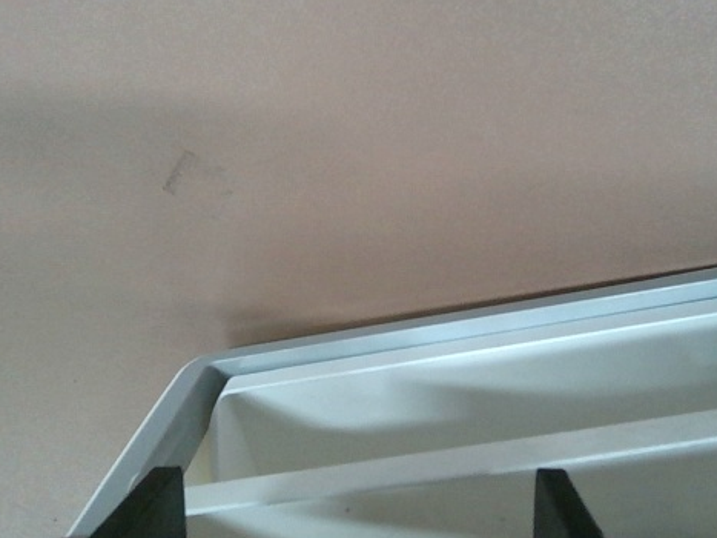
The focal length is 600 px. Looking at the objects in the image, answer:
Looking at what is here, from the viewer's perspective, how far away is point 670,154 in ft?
0.716

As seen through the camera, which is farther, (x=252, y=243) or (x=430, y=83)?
(x=252, y=243)

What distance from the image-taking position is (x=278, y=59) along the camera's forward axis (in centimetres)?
22.0

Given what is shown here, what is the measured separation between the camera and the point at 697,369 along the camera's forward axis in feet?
0.740

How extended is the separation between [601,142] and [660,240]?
49 millimetres

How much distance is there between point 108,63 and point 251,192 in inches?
2.73

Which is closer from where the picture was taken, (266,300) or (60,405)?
(266,300)

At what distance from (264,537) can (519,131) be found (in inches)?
6.52

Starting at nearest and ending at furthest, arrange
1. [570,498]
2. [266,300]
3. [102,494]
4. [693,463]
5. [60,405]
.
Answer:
[570,498], [693,463], [102,494], [266,300], [60,405]

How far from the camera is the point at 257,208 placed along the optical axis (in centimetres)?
24.3

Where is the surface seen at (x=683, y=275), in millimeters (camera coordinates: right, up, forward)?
(132, -3, 231)

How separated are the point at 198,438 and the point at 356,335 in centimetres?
7.3

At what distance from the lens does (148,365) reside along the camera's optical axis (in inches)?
10.93

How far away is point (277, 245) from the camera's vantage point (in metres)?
0.248

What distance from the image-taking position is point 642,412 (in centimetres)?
23.5

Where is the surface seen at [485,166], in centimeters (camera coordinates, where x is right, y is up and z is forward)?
(4.9, 3.9, 22.7)

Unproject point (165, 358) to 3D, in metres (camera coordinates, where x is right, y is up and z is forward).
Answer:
(-0.087, -0.041, 0.275)

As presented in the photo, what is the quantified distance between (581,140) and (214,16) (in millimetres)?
142

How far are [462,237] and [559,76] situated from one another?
7.1cm

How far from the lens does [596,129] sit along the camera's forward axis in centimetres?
21.8

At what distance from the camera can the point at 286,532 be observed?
0.598 feet

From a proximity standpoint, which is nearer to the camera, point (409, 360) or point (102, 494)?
point (102, 494)

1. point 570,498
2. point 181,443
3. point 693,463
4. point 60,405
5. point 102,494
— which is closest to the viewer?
point 570,498
